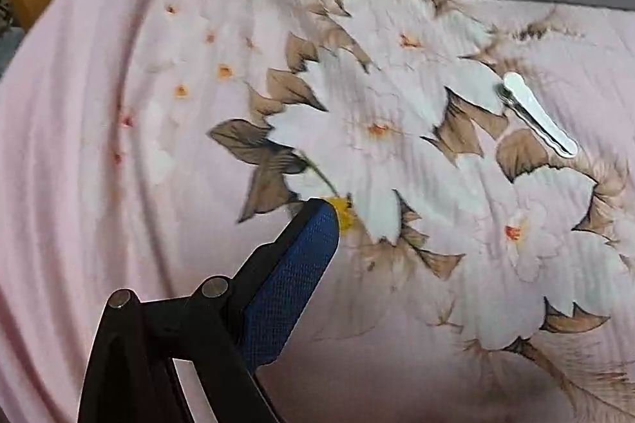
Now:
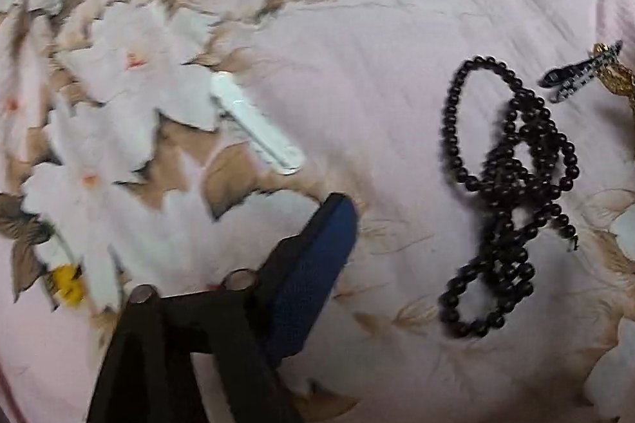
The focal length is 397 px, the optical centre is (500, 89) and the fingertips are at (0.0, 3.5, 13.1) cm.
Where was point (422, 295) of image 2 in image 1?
out of view
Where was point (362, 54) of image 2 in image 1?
[614, 85]
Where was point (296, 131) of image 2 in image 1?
[573, 128]
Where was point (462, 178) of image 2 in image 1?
out of view
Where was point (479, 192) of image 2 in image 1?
out of view
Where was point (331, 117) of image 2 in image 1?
[598, 124]
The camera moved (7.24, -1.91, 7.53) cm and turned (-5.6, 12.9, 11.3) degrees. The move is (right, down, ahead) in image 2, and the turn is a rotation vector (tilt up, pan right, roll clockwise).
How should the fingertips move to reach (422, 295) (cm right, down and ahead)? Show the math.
Match in image 1: out of view, so can't triangulate
Estimated depth ≈ 11.5 cm
Right of the camera ≈ -2.6 cm
Down from the camera ≈ 6.7 cm
Offset = (right, down, depth) - fingertips = (-2.6, 6.7, 11.5) - (0.0, 3.5, 13.1) = (-2.6, 3.2, -1.6) cm
Would the fingertips close on that exact spot? no
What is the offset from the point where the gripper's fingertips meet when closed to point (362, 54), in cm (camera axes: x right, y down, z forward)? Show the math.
Match in image 1: (614, 85)
Lens distortion: small
With the camera's turn undone = (614, 85) rotated by (5.6, -12.9, -11.3) degrees = (516, 34)
Parallax in x = 516 - 362 = 154 px
Pixels from centre = 516 - 500 = 16 px
Depth = (focal length * move right - pixels from centre * move ahead) / parallax = (397 * 7.24 - 16 * 7.53) / 154 = (2874.28 - 120.48) / 154 = 2753.8 / 154 = 17.9 cm
Right of the camera ≈ -6.5 cm
Down from the camera ≈ -1.7 cm
Offset = (right, down, depth) - fingertips = (-6.5, -1.7, 17.9) - (0.0, 3.5, 13.1) = (-6.5, -5.2, 4.8) cm
Would the fingertips close on that exact spot? no
